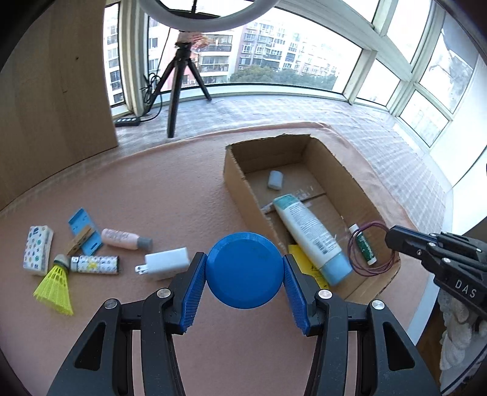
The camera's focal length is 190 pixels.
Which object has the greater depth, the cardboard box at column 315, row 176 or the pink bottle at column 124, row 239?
the cardboard box
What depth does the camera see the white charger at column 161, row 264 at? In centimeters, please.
17.1 centimeters
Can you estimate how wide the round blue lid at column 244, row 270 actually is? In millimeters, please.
48 millimeters
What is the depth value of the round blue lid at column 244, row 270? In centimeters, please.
10.6 centimeters
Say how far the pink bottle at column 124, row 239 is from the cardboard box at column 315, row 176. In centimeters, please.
31.7 centimeters
